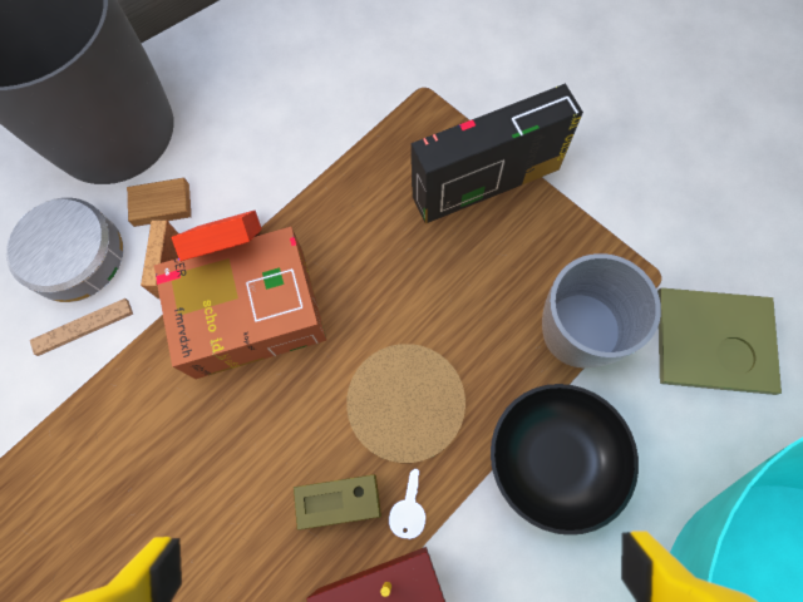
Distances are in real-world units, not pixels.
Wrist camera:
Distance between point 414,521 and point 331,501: 63 mm
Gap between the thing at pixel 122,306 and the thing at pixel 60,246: 15 mm
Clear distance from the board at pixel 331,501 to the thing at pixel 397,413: 14 mm
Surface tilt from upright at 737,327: 90°
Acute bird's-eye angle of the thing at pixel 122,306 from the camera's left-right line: 26°
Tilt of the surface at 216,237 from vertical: 59°
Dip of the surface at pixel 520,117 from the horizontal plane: 0°
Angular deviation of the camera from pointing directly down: 18°
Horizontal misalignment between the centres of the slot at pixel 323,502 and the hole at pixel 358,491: 27 mm
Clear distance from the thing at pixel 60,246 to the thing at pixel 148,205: 12 mm
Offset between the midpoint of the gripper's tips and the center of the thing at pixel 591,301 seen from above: 199 mm
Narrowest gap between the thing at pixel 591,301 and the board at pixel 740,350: 31 mm
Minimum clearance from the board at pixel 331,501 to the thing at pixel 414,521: 6 mm
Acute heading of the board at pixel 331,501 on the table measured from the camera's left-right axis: 8°
